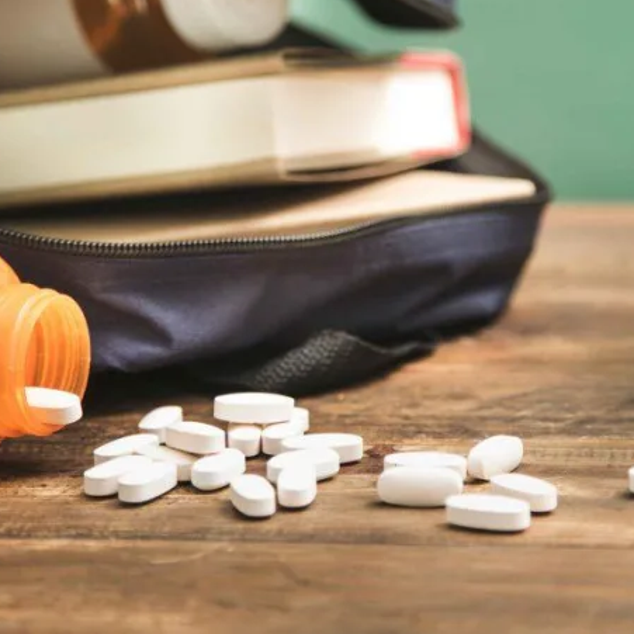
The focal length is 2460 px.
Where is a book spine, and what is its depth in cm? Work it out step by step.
Position in the image: (457, 87)
Edge pixels: (430, 51), (470, 145)
Span in the image = √((470 − 430)² + (145 − 51)²) = 102 px
Real span ≈ 2.7 cm
Depth = focal length × real span / span in the image = 2460 × 2.7 / 102 = 65.1 cm
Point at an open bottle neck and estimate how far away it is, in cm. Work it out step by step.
Position in the image: (24, 354)
Edge pixels: (6, 436), (40, 287)
Span in the image = √((40 − 6)² + (436 − 287)²) = 153 px
Real span ≈ 3.1 cm
Depth = focal length × real span / span in the image = 2460 × 3.1 / 153 = 49.8 cm
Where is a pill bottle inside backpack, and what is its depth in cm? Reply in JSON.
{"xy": [55, 11], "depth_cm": 58.3}
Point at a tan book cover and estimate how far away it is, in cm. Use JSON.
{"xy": [272, 210], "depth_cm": 58.3}
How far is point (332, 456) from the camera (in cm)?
50.6
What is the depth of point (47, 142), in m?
0.58
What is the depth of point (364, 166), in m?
0.60
